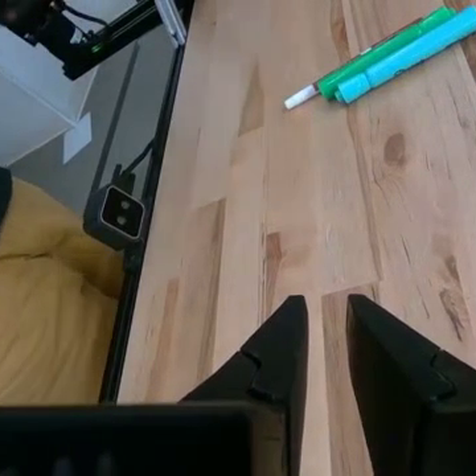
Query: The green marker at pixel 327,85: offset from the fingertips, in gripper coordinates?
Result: Right: 0.9 inches; up: 1.9 inches; forward: 11.6 inches.
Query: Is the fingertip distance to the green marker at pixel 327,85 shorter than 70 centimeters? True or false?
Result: True.
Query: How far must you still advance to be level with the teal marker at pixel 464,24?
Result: 10.4 inches.
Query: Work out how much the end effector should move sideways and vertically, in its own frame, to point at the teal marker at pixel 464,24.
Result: Right: 4.8 inches; up: 3.7 inches.
